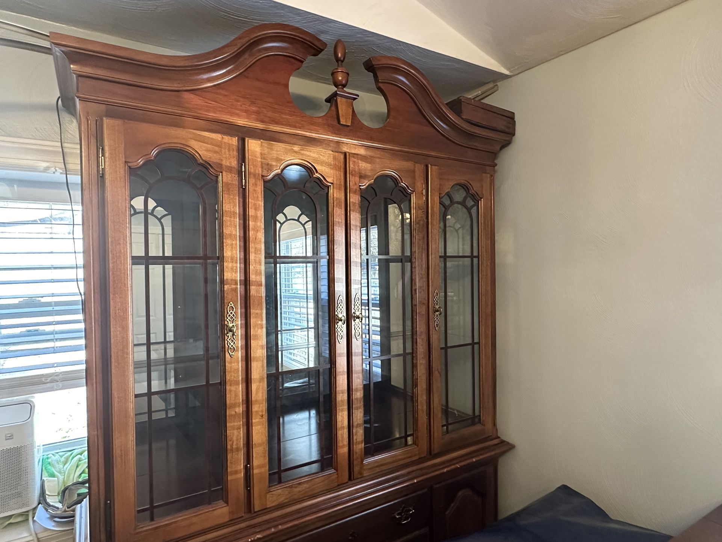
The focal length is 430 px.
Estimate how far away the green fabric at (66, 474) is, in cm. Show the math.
Edge pixels: (57, 451), (57, 498)
Physical size ~ 17.0 cm
Apparent size = 498 - 451 = 47 px
Distance from the camera = focal length * physical size / apparent size = 430 * 17.0 / 47 = 155.5 cm
